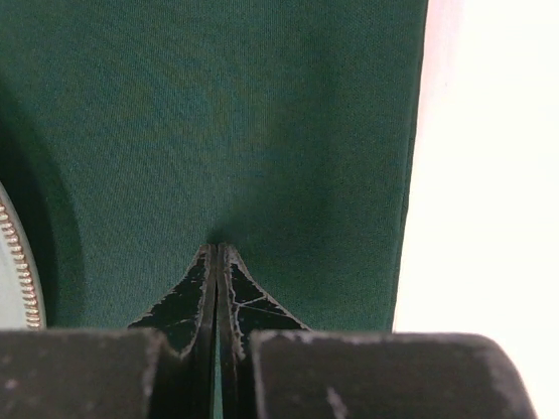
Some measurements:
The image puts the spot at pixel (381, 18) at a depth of 11.8cm.
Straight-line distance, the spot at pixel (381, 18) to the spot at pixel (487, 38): 3.3cm.
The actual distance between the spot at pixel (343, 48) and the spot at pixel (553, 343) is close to 12.7cm.
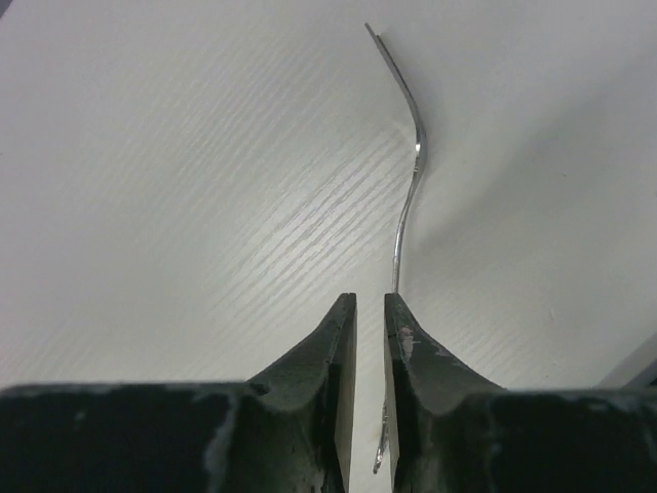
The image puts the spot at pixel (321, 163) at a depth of 20.8cm.
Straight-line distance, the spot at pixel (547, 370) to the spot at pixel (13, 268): 28.4cm.
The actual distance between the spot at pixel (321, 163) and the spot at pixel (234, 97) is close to 5.2cm.
